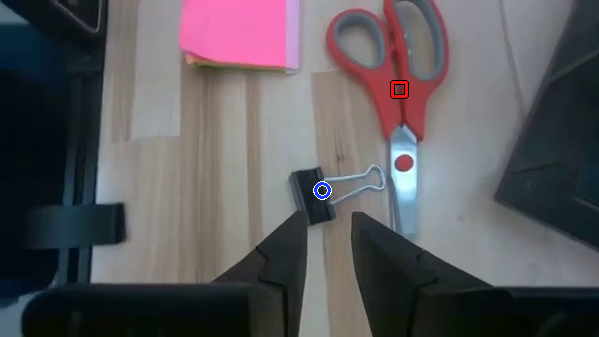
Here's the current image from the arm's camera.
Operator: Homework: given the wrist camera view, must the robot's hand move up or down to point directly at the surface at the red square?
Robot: up
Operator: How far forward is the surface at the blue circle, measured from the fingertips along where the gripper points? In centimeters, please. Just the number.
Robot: 7.0
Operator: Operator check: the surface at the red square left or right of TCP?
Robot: right
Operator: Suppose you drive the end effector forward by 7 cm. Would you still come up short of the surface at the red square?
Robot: Yes.
